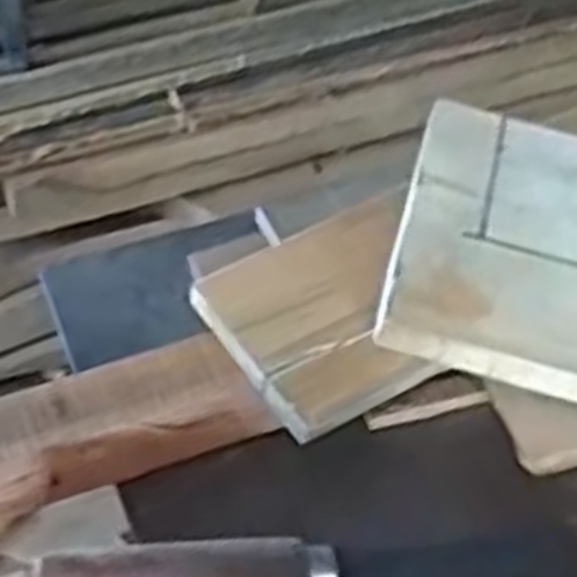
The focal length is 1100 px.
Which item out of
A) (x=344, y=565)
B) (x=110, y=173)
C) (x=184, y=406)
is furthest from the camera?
(x=110, y=173)

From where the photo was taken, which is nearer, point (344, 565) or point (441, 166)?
point (344, 565)

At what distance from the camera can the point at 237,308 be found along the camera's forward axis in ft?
1.833

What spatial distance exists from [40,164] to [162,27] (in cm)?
25.7

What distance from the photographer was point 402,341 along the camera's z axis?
535 millimetres

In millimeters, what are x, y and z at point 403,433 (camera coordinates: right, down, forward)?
(59, 74, 562)

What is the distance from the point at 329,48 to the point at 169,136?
25.9 centimetres

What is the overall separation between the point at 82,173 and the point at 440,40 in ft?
1.751

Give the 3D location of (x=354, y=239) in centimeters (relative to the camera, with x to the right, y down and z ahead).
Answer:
(3.5, -2.6, 58.8)

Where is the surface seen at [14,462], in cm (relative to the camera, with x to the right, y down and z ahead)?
(-13.2, 8.4, 51.8)

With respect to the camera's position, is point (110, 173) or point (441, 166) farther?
point (110, 173)

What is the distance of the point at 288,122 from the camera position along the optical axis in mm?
1532

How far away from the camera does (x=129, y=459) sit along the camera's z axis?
0.534 metres

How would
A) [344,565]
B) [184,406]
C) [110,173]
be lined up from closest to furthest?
[344,565] → [184,406] → [110,173]

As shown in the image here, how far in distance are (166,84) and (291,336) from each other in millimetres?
1010

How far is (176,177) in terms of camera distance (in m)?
1.505

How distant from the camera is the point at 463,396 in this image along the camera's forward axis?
570 mm

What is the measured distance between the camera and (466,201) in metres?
0.561

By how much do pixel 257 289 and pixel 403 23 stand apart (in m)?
1.081

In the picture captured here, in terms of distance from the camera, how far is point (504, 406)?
545 mm

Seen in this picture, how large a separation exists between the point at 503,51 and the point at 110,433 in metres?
1.212

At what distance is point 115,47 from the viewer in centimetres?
150.3
